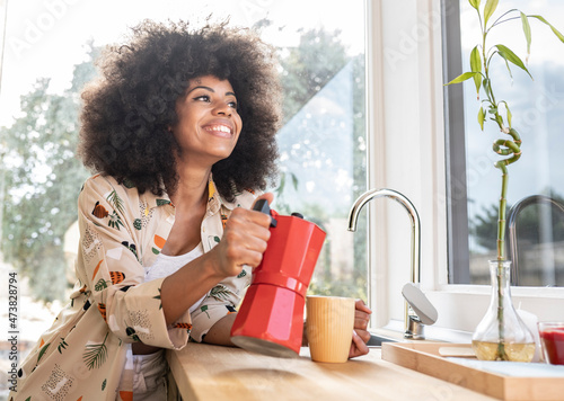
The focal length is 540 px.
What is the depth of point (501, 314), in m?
0.754
